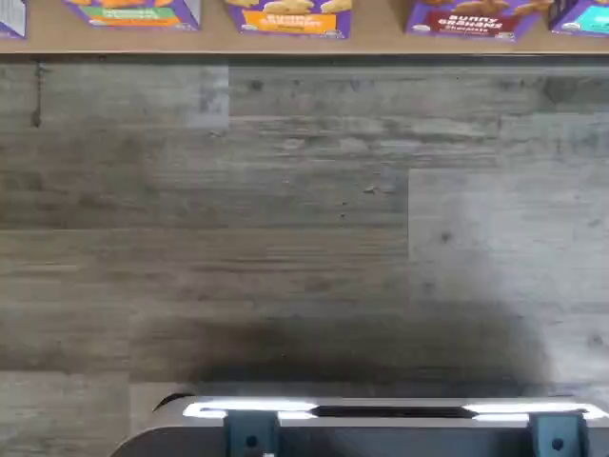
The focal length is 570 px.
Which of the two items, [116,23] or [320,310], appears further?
[320,310]

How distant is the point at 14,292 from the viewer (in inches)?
31.40

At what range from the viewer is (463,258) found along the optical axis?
78.5 centimetres

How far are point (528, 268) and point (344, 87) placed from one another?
35.1cm

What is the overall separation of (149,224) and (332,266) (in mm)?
259

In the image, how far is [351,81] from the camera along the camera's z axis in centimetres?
78.7

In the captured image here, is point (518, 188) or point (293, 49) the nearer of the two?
point (293, 49)

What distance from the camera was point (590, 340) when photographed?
783mm

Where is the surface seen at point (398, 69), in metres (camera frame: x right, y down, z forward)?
(0.117, -0.230, 0.785)

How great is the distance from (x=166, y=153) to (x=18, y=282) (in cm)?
27.0

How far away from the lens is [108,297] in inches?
31.31

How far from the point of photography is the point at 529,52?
2.361 feet

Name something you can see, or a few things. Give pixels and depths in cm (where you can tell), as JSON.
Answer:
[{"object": "dark mount", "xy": [381, 428]}, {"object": "shelf board", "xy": [381, 40], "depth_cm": 71.8}]

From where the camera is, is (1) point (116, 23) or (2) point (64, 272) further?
(2) point (64, 272)

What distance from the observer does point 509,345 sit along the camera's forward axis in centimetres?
78.5

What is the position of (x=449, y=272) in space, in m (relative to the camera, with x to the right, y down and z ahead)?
(0.187, 0.046, 0.786)

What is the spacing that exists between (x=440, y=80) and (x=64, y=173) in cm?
53.1

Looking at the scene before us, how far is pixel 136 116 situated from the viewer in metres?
0.793
